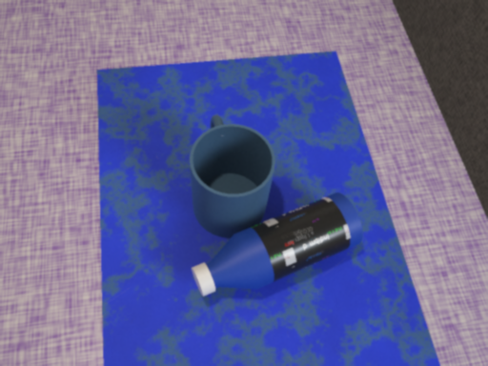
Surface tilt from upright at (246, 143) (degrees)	0°
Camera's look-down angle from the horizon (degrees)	61°
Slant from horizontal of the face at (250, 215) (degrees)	90°
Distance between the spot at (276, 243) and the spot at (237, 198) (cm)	6 cm
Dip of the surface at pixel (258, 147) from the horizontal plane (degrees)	90°
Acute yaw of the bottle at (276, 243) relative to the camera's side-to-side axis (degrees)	25°
